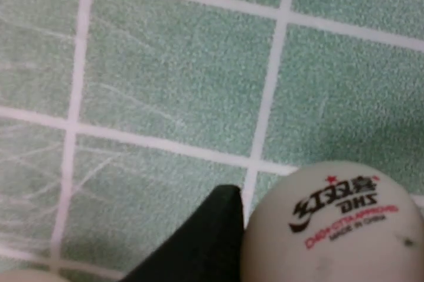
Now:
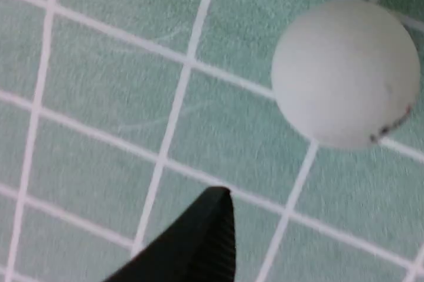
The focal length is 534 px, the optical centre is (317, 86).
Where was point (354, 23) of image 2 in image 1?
out of view
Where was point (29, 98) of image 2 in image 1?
out of view
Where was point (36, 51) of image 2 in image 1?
out of view
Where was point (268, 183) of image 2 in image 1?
out of view
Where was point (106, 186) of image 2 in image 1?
out of view
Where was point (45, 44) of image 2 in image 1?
out of view
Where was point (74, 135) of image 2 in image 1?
out of view
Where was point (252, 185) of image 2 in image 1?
out of view
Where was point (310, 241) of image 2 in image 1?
out of view
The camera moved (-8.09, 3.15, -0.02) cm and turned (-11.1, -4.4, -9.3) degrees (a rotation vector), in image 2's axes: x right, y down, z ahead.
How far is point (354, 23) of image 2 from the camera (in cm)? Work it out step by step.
In image 1: out of view, so can't triangulate
Depth ≈ 14.3 cm
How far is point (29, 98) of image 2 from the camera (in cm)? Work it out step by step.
In image 1: out of view, so can't triangulate
Depth ≈ 19.0 cm
